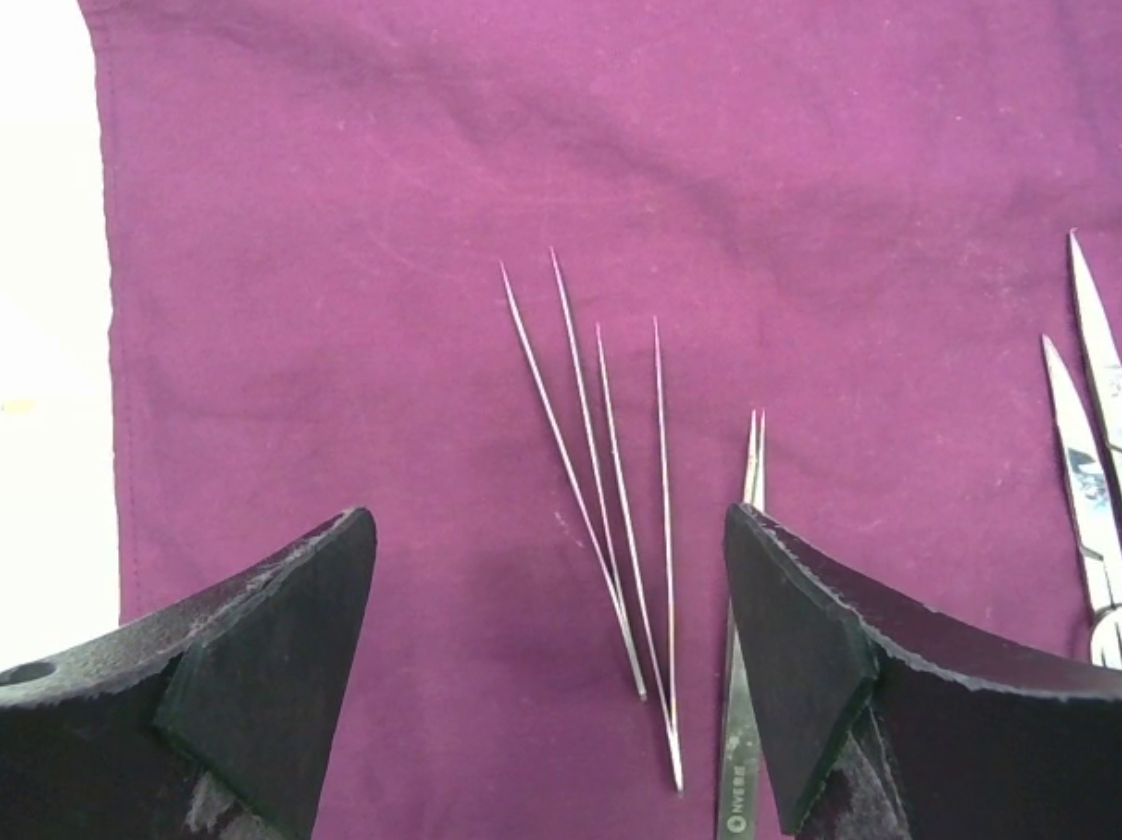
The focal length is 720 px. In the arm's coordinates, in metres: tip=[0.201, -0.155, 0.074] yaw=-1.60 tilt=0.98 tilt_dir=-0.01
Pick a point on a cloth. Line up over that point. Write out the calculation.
Cloth: at (830, 163)
Spot straight below the gripper: (563, 516)
Offset right in the image ≈ 0.080 m
Offset up in the image ≈ 0.106 m
Image right, in the arm's axes = (cos(yaw), sin(yaw)) = (cos(-1.60), sin(-1.60)) = (-0.029, -1.000)
Image up, in the arm's axes = (-sin(yaw), cos(yaw)) = (1.000, -0.029)
Move = offset right · image right + offset up · image up = 0.080 · (-0.029, -1.000) + 0.106 · (1.000, -0.029) = (0.104, -0.083) m
New position = tip + move = (0.201, -0.155) + (0.104, -0.083) = (0.305, -0.238) m
Length of the move = √(0.104² + (-0.083)²) = 0.133 m
Lined up already (within 0.02 m)? 0.133 ≥ 0.02, so no
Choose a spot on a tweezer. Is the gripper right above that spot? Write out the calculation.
Tweezer: at (739, 733)
Spot straight below the gripper: (563, 516)
Offset right in the image ≈ 0.049 m
Offset up in the image ≈ -0.059 m
Image right, in the arm's axes = (cos(yaw), sin(yaw)) = (cos(-1.60), sin(-1.60)) = (-0.029, -1.000)
Image up, in the arm's axes = (-sin(yaw), cos(yaw)) = (1.000, -0.029)
Move = offset right · image right + offset up · image up = 0.049 · (-0.029, -1.000) + (-0.059) · (1.000, -0.029) = (-0.060, -0.047) m
New position = tip + move = (0.201, -0.155) + (-0.060, -0.047) = (0.141, -0.202) m
Length of the move = √((-0.060)² + (-0.047)²) = 0.076 m
Lined up (within 0.02 m)? 0.076 ≥ 0.02, so no
